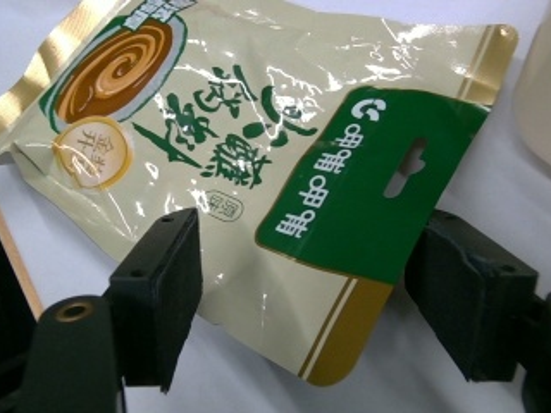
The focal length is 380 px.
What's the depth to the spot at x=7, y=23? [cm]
Depth: 20.9 centimeters.
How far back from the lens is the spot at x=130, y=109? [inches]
The camera is 5.5 inches from the spot at x=130, y=109.
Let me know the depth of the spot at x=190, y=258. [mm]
That's 87 millimeters.
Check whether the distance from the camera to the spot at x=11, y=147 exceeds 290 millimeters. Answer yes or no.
no
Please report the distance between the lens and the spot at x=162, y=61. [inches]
5.8 inches, roughly.
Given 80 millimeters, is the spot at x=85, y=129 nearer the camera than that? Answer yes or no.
no
